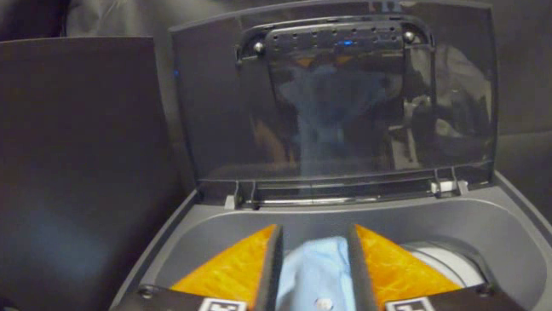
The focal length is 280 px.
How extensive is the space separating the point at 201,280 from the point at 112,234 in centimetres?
17.2

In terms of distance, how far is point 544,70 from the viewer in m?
0.319

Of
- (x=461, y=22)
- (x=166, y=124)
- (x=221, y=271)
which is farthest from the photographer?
(x=166, y=124)

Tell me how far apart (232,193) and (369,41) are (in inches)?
9.33

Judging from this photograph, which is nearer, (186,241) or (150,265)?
(150,265)

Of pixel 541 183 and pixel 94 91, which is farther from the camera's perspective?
pixel 541 183

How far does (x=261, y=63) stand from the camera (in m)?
0.255

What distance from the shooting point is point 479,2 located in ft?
0.985

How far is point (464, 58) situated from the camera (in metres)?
0.211

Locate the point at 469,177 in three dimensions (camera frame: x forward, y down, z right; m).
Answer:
(0.260, 0.037, 0.215)

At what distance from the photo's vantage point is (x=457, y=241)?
0.250 meters

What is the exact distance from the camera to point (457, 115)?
9.40 inches

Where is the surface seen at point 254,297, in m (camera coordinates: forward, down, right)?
(0.083, 0.056, -0.009)

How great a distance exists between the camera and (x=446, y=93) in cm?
23.2

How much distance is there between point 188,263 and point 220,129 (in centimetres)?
16.5

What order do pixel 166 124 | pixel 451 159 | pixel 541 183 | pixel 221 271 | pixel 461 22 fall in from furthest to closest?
pixel 541 183
pixel 166 124
pixel 451 159
pixel 461 22
pixel 221 271

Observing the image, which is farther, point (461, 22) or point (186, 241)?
point (186, 241)

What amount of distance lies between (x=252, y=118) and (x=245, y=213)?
0.116m

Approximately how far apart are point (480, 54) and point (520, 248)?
22.3 centimetres

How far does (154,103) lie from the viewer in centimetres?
29.3

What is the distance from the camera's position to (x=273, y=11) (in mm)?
230

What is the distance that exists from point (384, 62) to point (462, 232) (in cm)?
22.5

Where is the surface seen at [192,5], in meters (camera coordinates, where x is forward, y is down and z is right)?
(0.420, -0.299, -0.165)
